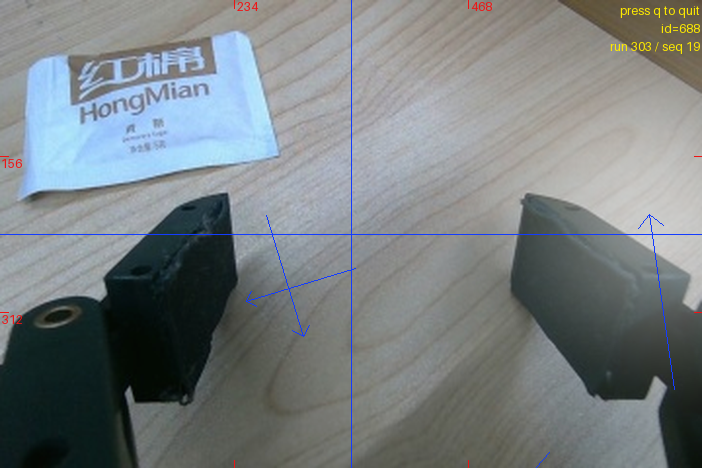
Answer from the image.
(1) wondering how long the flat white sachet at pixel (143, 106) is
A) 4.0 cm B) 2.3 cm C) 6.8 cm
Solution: C
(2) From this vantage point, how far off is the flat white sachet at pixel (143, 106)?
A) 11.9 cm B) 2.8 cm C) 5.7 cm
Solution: A
